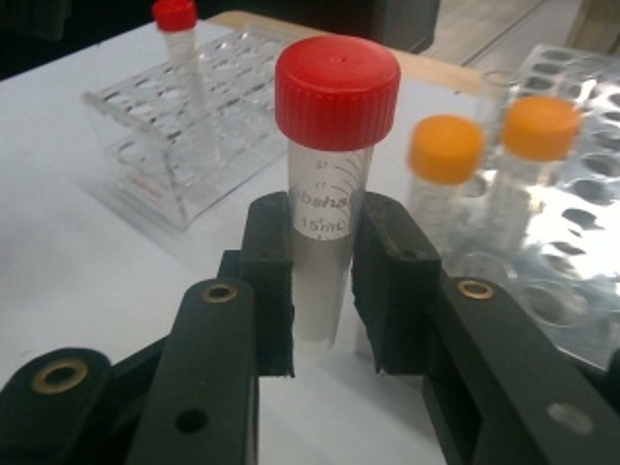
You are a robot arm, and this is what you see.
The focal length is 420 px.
- Point to a red cap.
= (338,101)
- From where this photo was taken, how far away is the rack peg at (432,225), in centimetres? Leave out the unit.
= Not in frame
- Range to the spot at (285,264), in centimetres? Leave out the unit.
= 7.6
